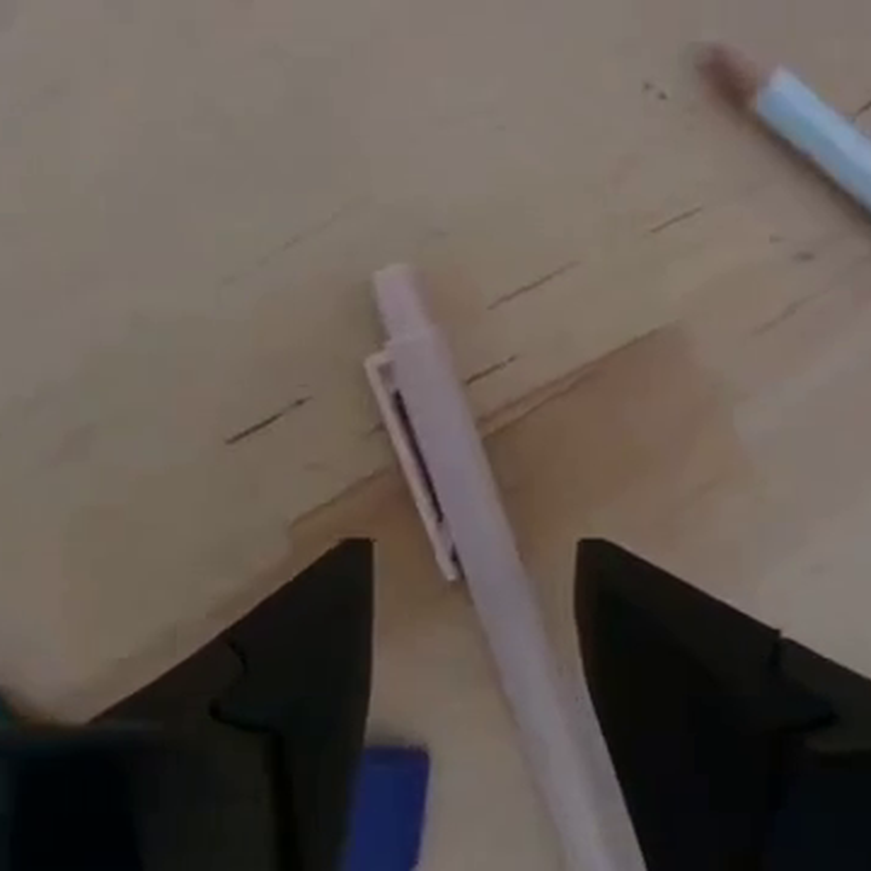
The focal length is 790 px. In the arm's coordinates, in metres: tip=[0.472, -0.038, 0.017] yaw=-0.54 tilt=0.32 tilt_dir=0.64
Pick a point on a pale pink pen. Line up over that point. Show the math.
Pale pink pen: at (482, 562)
Going straight down, the gripper lands at: (458, 549)
Offset right in the picture ≈ 0.004 m
Offset up in the picture ≈ -0.002 m
Picture right, in the arm's axes = (cos(yaw), sin(yaw)) = (cos(-0.54), sin(-0.54)) = (0.858, -0.514)
Picture up, in the arm's axes = (-sin(yaw), cos(yaw)) = (0.514, 0.858)
Move = offset right · picture right + offset up · picture up = 0.004 · (0.858, -0.514) + (-0.002) · (0.514, 0.858) = (0.002, -0.004) m
New position = tip + move = (0.472, -0.038) + (0.002, -0.004) = (0.474, -0.042) m
Length of the move = √(0.002² + (-0.004)²) = 0.004 m
Lined up before moving (within 0.02 m)? 0.004 < 0.02, so yes
